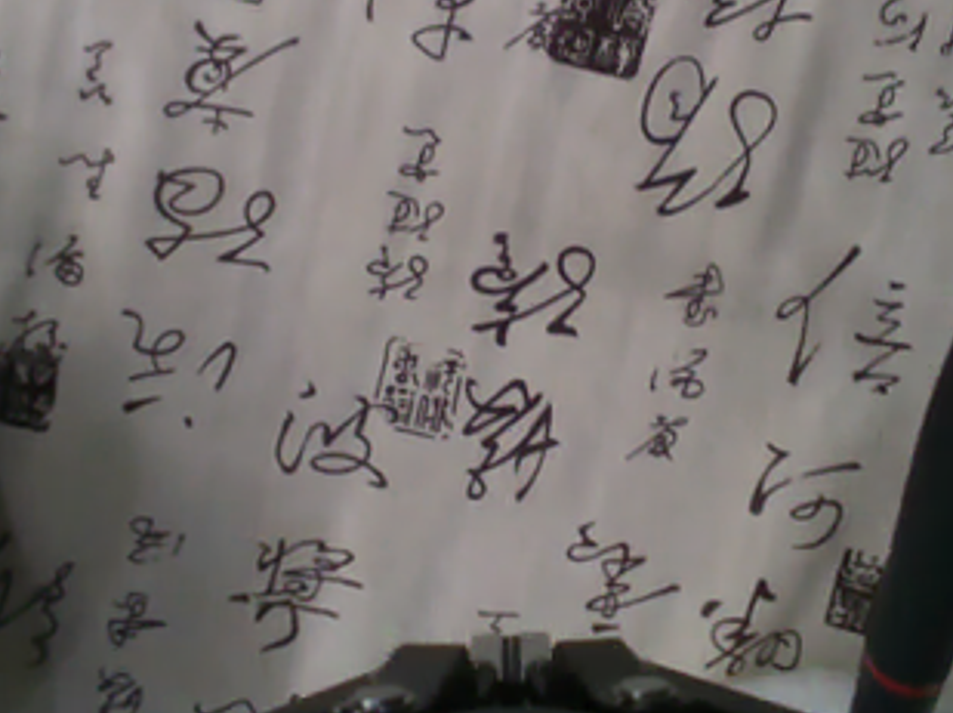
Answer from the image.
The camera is 40.8 cm above the work surface.
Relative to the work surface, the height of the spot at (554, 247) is 0.0 cm.
